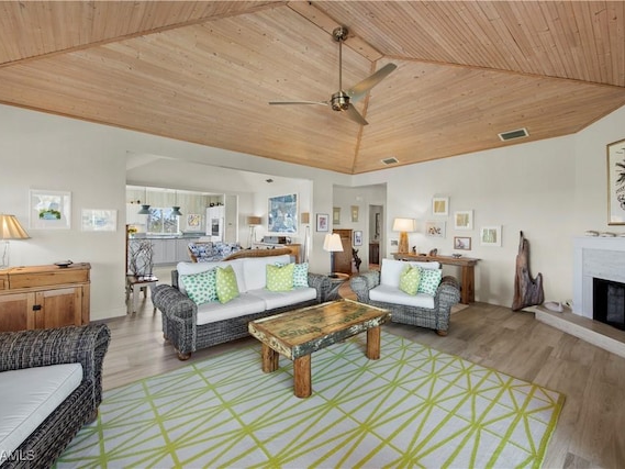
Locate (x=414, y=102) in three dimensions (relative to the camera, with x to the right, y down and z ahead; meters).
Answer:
(1.60, -2.06, 4.37)

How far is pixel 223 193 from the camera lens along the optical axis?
9.14 metres

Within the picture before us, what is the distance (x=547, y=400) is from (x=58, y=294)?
5118mm

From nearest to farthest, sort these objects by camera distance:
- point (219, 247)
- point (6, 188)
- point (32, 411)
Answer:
point (32, 411), point (6, 188), point (219, 247)

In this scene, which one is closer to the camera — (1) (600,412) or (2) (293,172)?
(1) (600,412)

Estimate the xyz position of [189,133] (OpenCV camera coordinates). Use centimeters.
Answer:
(-201, -165, 455)

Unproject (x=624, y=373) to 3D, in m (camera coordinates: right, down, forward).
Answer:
(2.95, 1.32, 2.66)

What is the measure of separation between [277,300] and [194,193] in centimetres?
813

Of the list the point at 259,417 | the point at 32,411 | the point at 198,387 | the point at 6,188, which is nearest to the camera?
the point at 32,411

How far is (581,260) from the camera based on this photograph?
12.6 ft

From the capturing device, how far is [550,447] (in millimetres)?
1784

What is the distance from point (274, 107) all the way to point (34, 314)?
13.4 ft

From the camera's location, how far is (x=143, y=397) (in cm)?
226

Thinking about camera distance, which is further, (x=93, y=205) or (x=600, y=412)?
(x=93, y=205)

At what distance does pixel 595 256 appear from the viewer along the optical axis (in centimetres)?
368

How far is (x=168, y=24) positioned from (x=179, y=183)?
551 centimetres

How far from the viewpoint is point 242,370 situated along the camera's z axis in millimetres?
2676

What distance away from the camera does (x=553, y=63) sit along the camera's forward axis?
2998mm

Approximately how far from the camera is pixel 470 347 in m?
3.23

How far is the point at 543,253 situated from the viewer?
15.0 ft

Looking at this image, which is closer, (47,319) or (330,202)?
(47,319)

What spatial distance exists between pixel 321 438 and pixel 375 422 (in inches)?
16.4

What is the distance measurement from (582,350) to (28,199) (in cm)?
692
